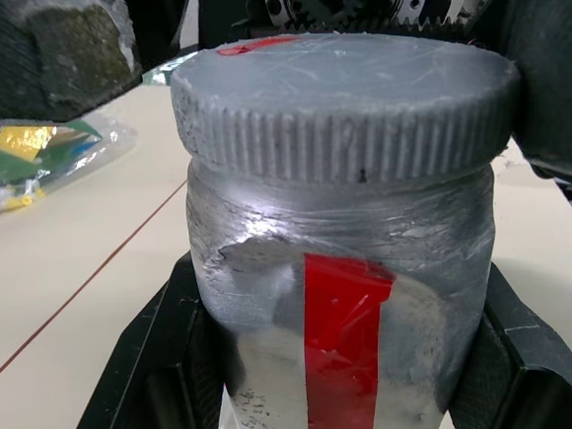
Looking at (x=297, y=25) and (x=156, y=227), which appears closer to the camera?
(x=297, y=25)

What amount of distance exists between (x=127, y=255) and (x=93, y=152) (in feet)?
0.525

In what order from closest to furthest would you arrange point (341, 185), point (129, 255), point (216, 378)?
1. point (341, 185)
2. point (216, 378)
3. point (129, 255)

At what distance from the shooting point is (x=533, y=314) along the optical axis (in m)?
0.063

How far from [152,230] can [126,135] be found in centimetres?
22.4

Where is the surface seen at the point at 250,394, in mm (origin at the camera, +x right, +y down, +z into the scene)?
(-7, 33, 71)

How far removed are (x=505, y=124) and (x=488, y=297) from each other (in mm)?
29

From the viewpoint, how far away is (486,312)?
64mm

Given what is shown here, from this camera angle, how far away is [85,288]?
273 mm

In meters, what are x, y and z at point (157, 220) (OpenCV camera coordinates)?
(-0.115, 0.005, 0.348)

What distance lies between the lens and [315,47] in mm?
68

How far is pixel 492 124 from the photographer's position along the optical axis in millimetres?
52

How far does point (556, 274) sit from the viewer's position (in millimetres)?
273

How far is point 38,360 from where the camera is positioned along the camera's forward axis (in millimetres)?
225

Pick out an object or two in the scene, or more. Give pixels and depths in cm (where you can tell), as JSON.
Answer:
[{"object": "jar", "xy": [341, 307], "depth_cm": 5.6}, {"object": "ribbed lid", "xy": [346, 103]}]

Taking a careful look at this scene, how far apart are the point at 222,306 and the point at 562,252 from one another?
1.048 feet

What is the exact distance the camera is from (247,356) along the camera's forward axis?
66mm
